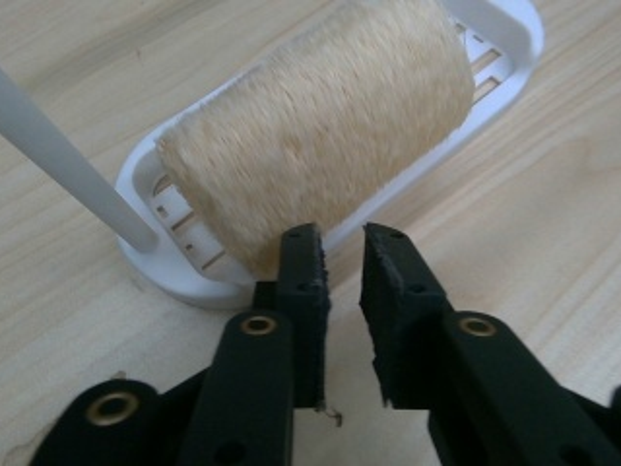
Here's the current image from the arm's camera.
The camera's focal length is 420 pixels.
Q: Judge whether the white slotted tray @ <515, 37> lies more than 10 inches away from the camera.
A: no
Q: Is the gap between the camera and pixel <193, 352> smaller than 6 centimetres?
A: no
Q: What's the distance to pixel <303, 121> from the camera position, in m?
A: 0.105 metres
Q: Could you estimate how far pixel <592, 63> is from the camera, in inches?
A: 6.5 inches
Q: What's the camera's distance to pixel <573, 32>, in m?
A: 0.171 metres
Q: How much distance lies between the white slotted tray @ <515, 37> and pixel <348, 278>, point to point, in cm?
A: 10.9 centimetres
